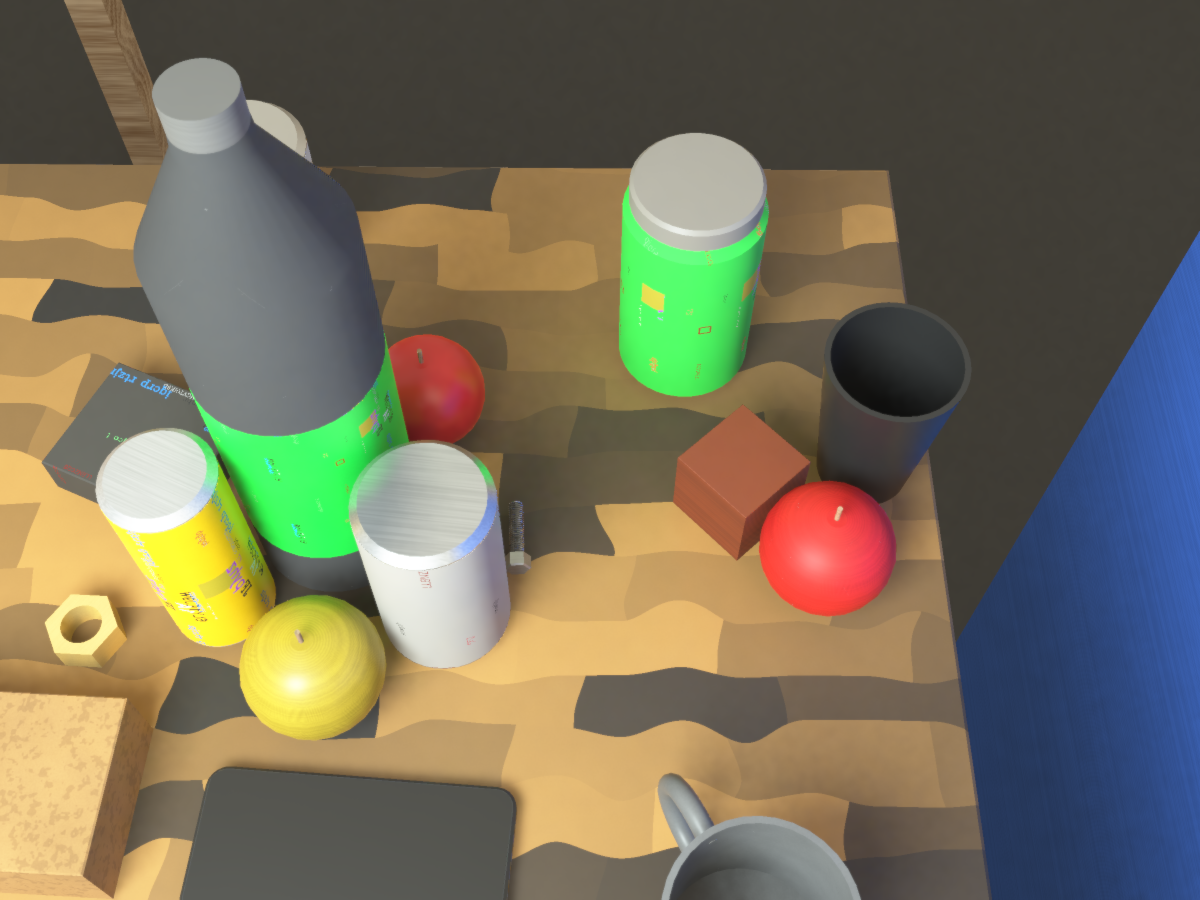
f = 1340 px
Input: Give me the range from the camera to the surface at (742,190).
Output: Along the camera's viewing axis, the surface at (742,190) is 25.9 inches out.
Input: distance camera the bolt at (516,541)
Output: The camera sees the bolt at (516,541) at a depth of 27.8 inches.
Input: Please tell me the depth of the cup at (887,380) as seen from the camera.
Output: The distance between the camera and the cup at (887,380) comes out to 28.2 inches.
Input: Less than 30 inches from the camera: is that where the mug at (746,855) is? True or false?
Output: True.
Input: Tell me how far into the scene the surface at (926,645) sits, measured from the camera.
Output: The surface at (926,645) appears at a camera distance of 27.1 inches.
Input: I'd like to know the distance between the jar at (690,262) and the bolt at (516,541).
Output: The jar at (690,262) and the bolt at (516,541) are 6.8 inches apart.
